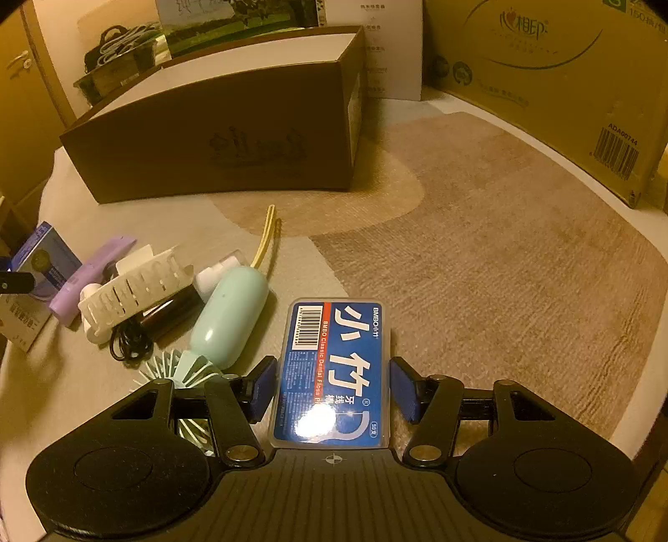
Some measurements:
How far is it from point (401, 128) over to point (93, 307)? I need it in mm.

~361 millimeters.

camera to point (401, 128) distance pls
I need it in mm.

~336 millimeters.

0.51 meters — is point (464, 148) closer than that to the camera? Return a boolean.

True

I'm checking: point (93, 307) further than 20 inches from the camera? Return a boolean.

False

